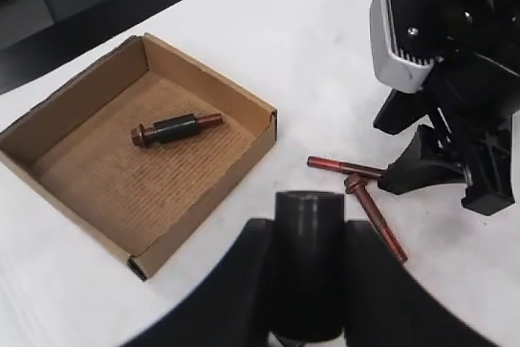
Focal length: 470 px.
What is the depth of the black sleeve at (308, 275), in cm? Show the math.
True size ~ 3.2 cm
Edge pixels: (305, 342), (312, 191)
Size in the image = sqrt((312 - 305)**2 + (342 - 191)**2) = 151 px
Distance = focal length * true size / size in the image = 470 * 3.2 / 151 = 10.0 cm
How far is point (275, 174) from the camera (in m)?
0.38
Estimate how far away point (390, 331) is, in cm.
7.1
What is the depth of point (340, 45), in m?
0.47
